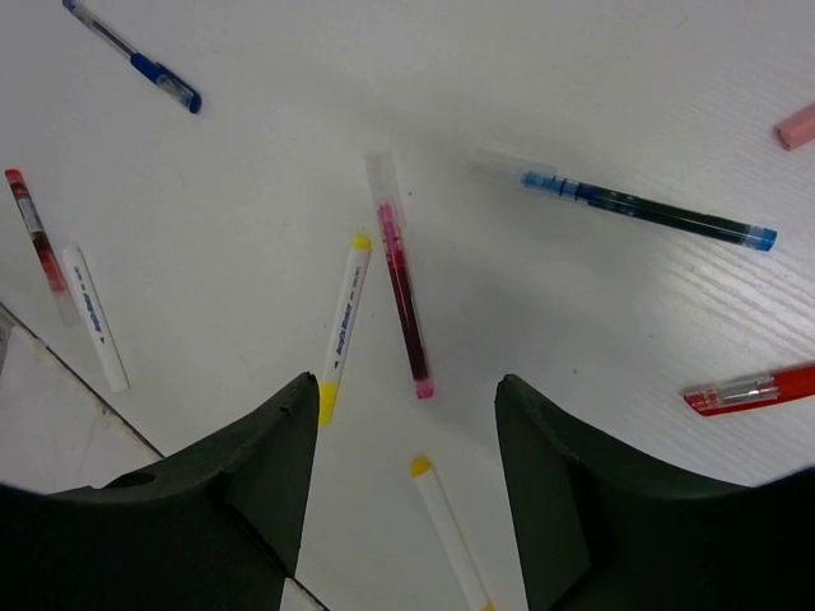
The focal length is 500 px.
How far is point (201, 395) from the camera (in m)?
0.36
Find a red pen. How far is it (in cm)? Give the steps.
Pixel: (69, 315)
Edge pixels: (13, 170), (73, 324)
Apparent size = √((73 − 13)² + (324 − 170)²) = 165 px
Real size ≈ 13.8 cm
Depth = focal length × real size / apparent size = 500 × 13.8 / 165 = 41.8 cm
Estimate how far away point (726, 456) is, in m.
0.23
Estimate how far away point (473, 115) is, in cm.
25.9
